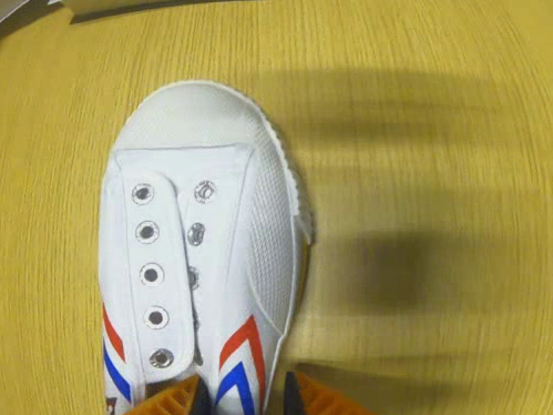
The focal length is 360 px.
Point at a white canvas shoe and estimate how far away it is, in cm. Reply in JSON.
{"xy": [193, 265], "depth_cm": 13.2}
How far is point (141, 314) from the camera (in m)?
0.133
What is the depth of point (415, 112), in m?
0.159
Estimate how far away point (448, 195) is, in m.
0.152
